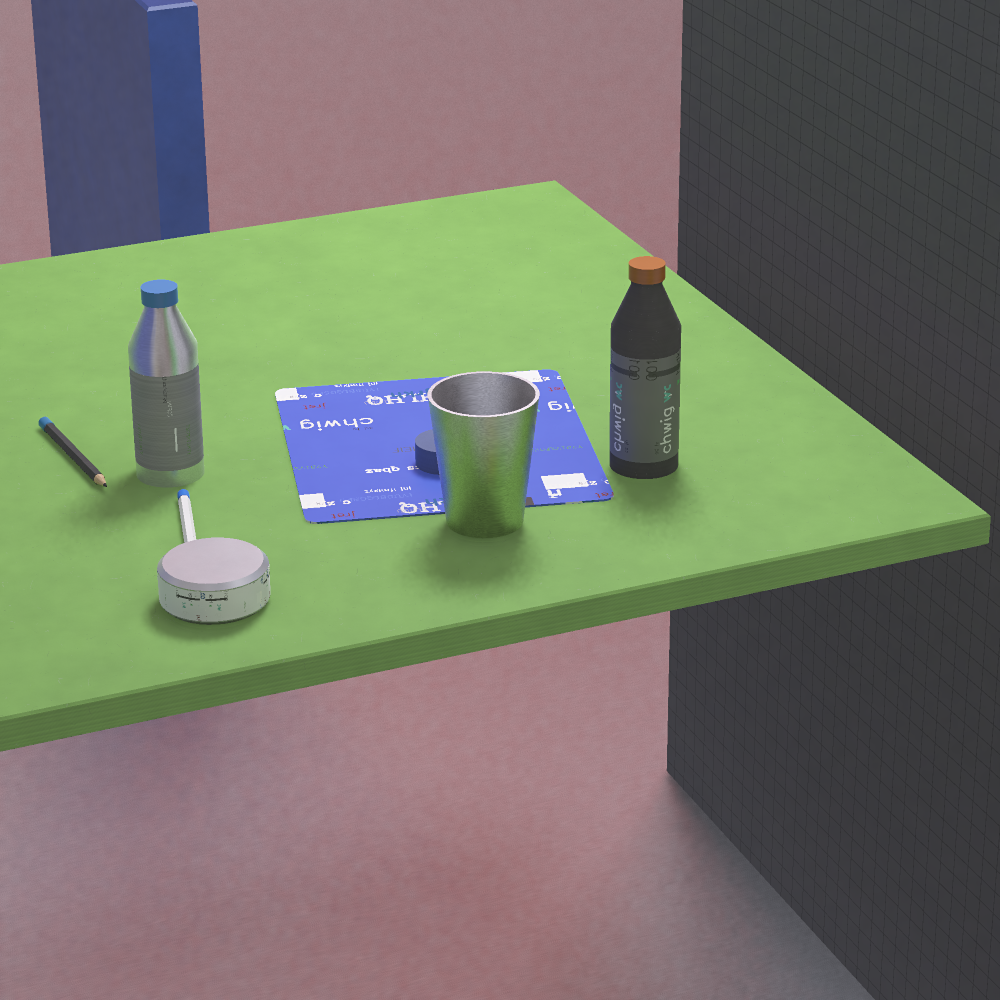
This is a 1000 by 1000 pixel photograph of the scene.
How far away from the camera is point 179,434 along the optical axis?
240.4cm

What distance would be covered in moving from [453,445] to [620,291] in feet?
1.826

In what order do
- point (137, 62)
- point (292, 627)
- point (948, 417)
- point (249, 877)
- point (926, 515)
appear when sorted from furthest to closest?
point (137, 62)
point (249, 877)
point (948, 417)
point (926, 515)
point (292, 627)

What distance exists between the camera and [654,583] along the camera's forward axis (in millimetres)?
2264

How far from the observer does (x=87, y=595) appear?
2251 millimetres

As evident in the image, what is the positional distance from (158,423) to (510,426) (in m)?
0.311

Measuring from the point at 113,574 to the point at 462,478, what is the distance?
0.929 feet

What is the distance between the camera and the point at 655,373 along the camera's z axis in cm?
238.9

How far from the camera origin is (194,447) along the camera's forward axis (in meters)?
2.419

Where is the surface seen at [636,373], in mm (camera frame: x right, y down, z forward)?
(112, -103, 2390)

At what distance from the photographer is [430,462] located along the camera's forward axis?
7.984 ft

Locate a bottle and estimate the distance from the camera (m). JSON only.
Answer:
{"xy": [645, 376], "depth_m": 2.389}

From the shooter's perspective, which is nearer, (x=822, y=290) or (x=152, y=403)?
(x=152, y=403)

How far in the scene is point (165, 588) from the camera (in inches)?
86.95

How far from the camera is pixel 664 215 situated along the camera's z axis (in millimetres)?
5176

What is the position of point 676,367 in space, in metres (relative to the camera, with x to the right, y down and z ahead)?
(0.145, -0.109, 2.401)

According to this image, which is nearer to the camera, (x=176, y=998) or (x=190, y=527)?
(x=190, y=527)
